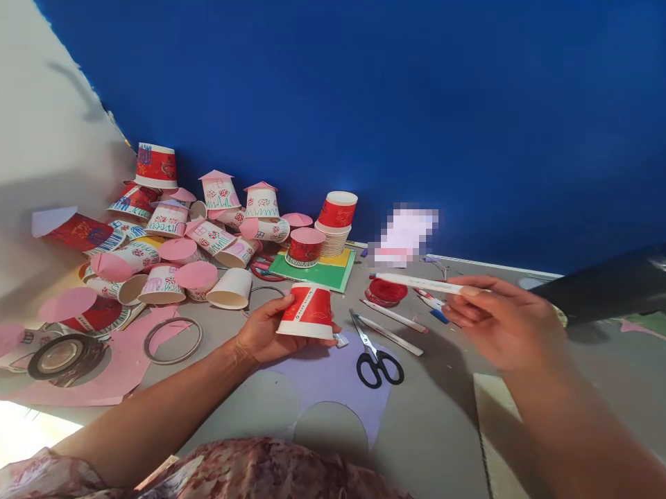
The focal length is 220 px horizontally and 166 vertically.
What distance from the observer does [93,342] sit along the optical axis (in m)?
0.255

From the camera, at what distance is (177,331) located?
1.019 feet

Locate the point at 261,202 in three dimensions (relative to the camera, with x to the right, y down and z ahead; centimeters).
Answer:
(-12.8, -11.2, 38.2)

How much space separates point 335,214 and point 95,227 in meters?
0.384

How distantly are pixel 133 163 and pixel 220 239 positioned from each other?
0.823 ft

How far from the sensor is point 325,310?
0.280 m

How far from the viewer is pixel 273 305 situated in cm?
27.1

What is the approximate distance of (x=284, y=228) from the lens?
42.4 centimetres

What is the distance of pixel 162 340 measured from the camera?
0.976 feet

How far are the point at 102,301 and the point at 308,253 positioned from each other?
338mm

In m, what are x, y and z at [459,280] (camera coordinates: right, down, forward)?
(0.130, 0.044, 0.265)

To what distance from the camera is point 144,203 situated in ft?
1.143

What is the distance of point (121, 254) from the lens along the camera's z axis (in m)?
0.282

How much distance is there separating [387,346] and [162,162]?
1.791 ft

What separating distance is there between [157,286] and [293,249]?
0.793ft

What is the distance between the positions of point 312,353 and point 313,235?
0.840 feet

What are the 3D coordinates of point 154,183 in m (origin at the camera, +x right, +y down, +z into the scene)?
(-0.320, -0.159, 0.348)

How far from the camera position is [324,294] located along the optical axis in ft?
0.968
